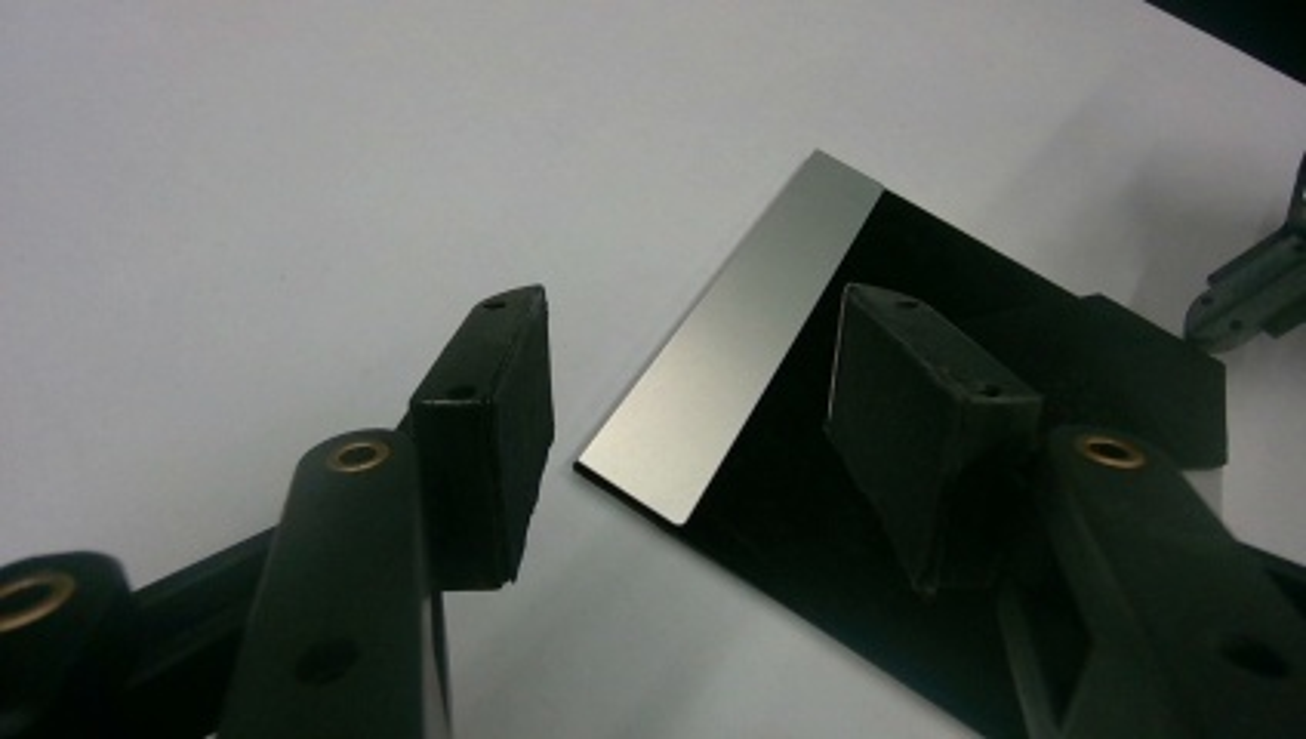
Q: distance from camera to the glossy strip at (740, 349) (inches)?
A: Roughly 7.5 inches.
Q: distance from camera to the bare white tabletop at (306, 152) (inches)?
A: Roughly 7.8 inches.
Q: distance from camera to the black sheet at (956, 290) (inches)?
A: Roughly 8.8 inches.
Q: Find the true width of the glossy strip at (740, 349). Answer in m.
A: About 0.030 meters, judging by the image.
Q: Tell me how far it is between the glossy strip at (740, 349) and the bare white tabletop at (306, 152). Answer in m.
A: ~0.141 meters
